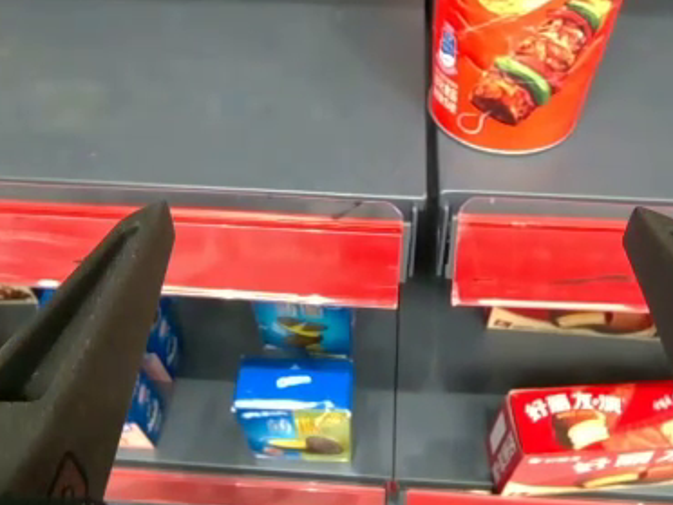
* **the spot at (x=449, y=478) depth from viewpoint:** 49.2 centimetres
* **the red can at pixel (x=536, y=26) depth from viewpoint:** 19.7 centimetres
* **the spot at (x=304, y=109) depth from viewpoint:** 26.7 centimetres
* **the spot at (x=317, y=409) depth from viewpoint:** 42.8 centimetres
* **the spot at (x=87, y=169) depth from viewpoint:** 25.3 centimetres
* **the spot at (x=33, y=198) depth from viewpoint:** 25.0 centimetres
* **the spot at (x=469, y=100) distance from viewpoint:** 22.9 centimetres
